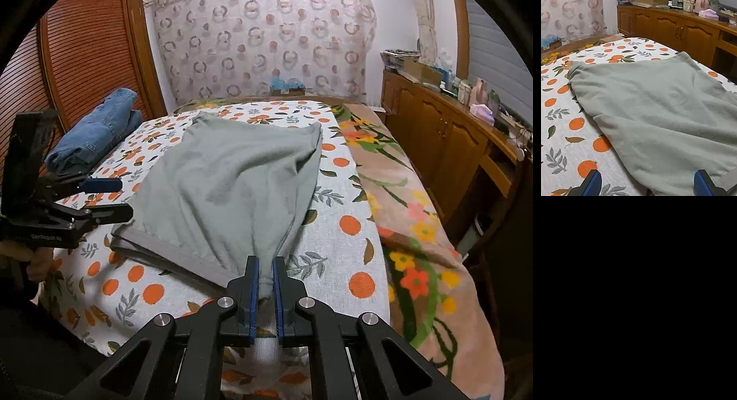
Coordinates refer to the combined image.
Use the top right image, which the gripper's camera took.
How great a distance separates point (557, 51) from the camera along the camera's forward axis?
1193 millimetres

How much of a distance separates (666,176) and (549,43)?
6.171ft

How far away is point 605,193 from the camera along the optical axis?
0.12 metres

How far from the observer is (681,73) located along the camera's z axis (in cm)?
26.3

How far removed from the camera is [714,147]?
5.72 inches

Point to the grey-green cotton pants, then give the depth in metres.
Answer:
[664,119], 0.175 metres

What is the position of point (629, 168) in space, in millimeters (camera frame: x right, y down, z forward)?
(-9, 62, 132)

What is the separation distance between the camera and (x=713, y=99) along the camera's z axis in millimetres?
202

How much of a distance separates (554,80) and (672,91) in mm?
210

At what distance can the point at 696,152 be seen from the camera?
0.452 ft

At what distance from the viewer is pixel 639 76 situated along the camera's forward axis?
25.0cm

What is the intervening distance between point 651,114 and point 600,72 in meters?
0.12

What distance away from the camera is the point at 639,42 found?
0.41 metres

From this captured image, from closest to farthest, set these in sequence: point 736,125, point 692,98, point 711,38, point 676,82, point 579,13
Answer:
1. point 736,125
2. point 692,98
3. point 676,82
4. point 711,38
5. point 579,13

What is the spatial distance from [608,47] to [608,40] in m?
1.02

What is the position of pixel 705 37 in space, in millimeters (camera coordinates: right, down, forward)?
(513, -504, 1153)

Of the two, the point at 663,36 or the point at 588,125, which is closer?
the point at 588,125

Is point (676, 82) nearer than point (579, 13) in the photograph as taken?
Yes
